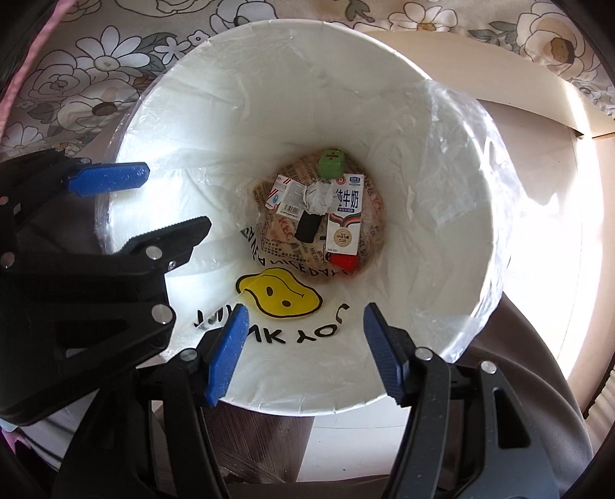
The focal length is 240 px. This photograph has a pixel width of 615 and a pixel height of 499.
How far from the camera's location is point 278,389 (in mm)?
144

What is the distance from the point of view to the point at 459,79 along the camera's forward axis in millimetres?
220

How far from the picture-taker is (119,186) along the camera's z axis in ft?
0.369

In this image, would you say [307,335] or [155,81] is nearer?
[155,81]

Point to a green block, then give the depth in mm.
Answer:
(333,162), 310 mm

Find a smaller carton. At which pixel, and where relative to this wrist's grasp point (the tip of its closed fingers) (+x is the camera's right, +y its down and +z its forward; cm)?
(288,196), offset (-2.4, -11.6, 20.1)

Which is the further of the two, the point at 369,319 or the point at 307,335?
the point at 307,335

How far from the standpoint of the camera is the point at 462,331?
3.52 inches

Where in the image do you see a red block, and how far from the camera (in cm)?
(345, 262), 34.9 cm

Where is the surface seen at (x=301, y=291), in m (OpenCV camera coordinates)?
(-0.004, 0.051, 0.301)

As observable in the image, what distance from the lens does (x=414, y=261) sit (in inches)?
6.63

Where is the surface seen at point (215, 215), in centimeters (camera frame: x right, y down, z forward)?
(-10.1, -4.1, 25.3)

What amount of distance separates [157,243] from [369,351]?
0.482 ft

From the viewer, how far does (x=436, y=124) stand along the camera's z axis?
0.272 feet

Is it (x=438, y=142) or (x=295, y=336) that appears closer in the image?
(x=438, y=142)

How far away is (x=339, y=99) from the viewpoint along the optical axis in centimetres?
15.9

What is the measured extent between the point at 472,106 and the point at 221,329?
146mm

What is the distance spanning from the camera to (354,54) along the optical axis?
0.094 m

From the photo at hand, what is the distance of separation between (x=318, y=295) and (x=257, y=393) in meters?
0.168

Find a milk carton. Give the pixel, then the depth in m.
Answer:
(346,215), 0.335 m

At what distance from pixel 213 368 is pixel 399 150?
0.184 m
